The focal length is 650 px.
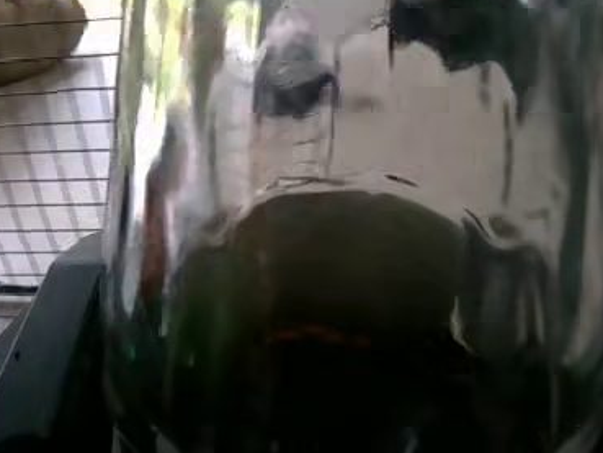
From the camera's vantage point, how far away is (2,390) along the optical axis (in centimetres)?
6.1

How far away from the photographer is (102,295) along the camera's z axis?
0.222 ft

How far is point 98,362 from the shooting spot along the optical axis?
0.215 ft

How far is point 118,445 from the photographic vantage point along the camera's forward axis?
6.4 cm

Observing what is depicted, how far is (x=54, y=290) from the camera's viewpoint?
0.230ft
